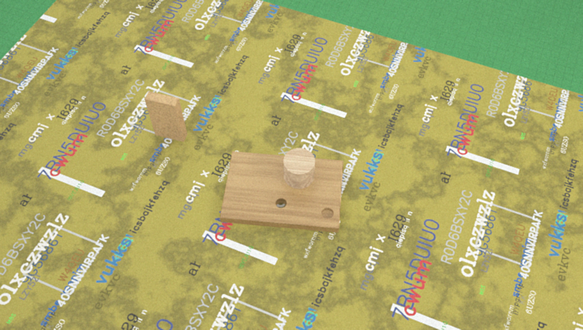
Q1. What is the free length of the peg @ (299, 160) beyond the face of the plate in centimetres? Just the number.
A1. 2.3

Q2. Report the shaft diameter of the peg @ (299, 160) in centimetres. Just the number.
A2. 2.7

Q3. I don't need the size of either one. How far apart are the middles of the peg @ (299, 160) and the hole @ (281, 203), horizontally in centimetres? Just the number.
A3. 3.2

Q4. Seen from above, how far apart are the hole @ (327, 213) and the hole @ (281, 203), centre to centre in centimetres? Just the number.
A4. 4.1

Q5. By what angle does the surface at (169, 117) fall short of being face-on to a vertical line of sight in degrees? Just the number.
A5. 90

